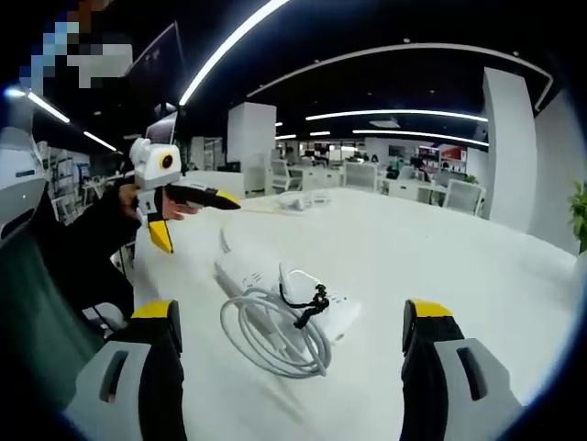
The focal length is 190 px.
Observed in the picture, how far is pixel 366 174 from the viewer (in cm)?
225.0

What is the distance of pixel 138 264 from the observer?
0.889ft

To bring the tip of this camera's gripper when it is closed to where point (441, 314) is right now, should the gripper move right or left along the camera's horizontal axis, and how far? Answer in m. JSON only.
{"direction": "right", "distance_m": 0.068}

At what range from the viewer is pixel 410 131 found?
13.669 feet

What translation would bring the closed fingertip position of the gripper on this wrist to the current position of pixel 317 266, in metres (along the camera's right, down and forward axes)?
(0.033, 0.026, 0.201)

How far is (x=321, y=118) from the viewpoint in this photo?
16.286ft

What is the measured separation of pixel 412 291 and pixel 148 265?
0.455 m

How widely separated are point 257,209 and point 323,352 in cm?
61.3

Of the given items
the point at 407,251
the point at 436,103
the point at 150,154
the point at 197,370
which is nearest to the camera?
the point at 197,370

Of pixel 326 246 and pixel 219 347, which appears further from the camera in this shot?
pixel 326 246

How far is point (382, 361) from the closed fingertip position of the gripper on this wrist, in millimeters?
113

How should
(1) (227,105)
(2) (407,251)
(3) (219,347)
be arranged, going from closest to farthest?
(3) (219,347) < (2) (407,251) < (1) (227,105)

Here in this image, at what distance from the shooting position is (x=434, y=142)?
157.70 inches

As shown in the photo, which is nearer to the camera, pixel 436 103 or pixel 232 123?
pixel 436 103

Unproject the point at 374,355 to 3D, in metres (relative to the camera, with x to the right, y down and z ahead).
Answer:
(0.083, 0.136, 0.147)

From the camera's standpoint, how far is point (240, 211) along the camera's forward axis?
0.655 metres

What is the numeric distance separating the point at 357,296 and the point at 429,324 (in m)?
0.193

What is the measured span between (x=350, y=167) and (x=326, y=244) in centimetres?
218.9

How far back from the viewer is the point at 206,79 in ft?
9.805

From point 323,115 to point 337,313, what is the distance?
18.171 feet

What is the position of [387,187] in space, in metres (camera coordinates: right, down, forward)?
(1.272, -0.428, 2.347)

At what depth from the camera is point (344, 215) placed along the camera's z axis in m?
0.624

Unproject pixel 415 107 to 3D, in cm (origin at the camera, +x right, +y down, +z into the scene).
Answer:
(285.4, -260.2, 323.3)

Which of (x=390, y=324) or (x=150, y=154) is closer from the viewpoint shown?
(x=390, y=324)

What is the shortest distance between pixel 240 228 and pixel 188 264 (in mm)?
213

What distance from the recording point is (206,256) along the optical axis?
333mm

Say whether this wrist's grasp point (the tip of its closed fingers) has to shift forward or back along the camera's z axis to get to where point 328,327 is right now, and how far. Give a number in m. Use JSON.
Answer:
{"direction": "forward", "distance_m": 0.058}
